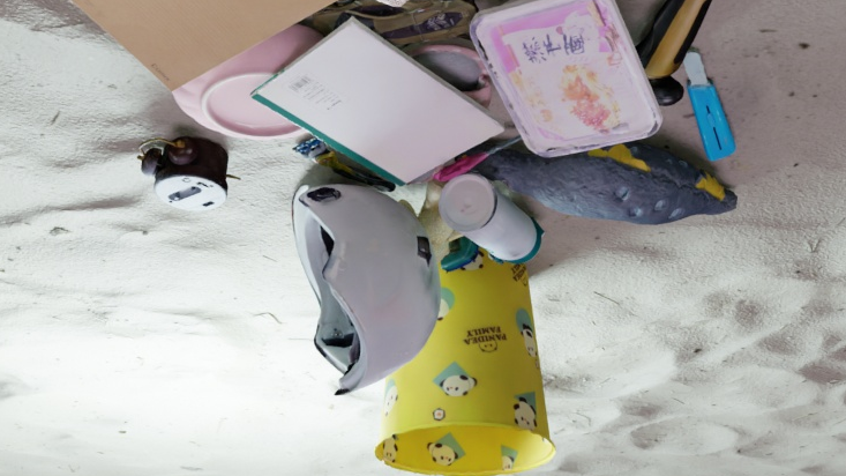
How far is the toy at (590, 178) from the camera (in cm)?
119.3
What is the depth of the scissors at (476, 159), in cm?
114.6
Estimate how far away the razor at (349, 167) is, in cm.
122.8
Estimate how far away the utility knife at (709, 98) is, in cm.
111.7
